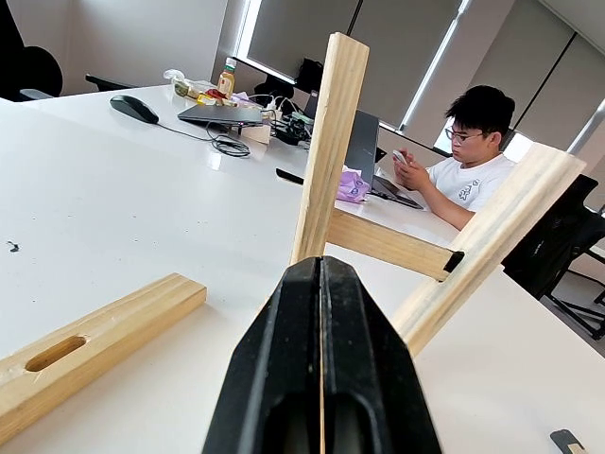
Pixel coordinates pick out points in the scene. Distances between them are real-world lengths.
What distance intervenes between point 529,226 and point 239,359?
0.784 feet

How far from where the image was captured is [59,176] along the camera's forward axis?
34.6cm

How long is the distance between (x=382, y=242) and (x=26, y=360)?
0.742 ft

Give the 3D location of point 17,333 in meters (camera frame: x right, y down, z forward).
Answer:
(-0.189, 0.056, 0.181)

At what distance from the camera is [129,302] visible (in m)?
0.212

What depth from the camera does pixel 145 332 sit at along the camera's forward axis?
0.206m

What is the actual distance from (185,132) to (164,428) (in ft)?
2.330

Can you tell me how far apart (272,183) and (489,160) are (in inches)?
37.38

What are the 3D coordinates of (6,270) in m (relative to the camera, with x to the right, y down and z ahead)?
(-0.233, 0.018, 0.215)

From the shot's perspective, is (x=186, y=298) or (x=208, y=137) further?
(x=208, y=137)

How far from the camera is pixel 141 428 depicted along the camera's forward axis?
16.6cm

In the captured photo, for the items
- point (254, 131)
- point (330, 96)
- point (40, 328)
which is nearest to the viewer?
point (330, 96)

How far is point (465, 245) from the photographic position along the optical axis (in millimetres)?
245

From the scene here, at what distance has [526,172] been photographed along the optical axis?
0.690 feet

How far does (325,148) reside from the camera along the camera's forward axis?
149mm

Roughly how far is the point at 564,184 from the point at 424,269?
0.357ft

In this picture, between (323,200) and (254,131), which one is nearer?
(323,200)

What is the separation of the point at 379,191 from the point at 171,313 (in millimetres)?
884

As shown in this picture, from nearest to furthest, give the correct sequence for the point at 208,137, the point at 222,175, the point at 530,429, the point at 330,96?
the point at 330,96
the point at 530,429
the point at 222,175
the point at 208,137

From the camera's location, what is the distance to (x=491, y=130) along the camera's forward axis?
1054 millimetres

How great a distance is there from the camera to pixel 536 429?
295 millimetres

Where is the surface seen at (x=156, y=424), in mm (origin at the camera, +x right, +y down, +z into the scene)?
(-93, 106, 171)

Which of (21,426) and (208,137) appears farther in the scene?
(208,137)
